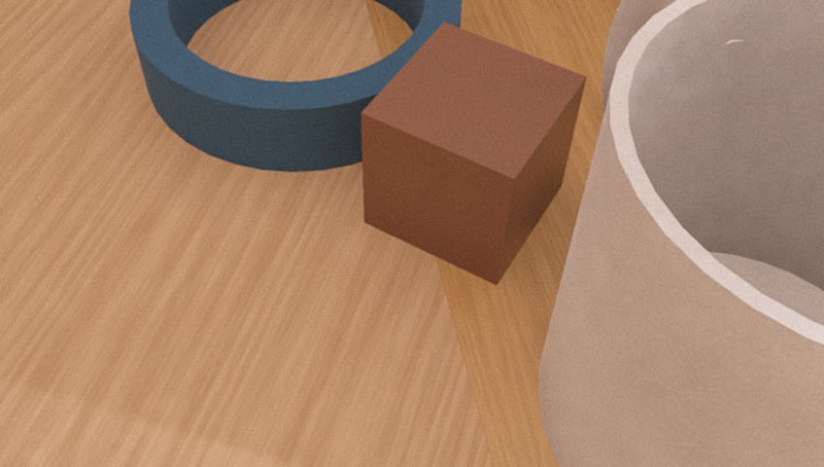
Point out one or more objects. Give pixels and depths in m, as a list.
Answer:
- cube (467, 149): 0.205 m

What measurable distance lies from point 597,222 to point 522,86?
7.4cm

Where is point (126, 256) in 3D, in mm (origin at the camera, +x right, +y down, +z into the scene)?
(-75, 6, 234)

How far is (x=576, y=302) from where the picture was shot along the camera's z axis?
6.67 inches

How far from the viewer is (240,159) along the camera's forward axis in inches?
9.95

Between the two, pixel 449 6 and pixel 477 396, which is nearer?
pixel 477 396

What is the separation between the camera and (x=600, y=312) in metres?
0.158

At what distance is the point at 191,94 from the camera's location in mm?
241

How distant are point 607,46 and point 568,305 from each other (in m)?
0.077

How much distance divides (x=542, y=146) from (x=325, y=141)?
65 millimetres

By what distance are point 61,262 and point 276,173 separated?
0.062 m

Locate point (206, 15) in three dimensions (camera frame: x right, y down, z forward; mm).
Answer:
(-68, -72, 294)

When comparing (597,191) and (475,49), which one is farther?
(475,49)

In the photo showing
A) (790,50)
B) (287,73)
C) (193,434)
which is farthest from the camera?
(287,73)

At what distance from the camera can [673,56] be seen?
17.2cm

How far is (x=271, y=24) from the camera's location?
0.296 meters

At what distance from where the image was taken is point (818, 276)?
0.225m

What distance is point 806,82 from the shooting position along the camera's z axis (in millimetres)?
188
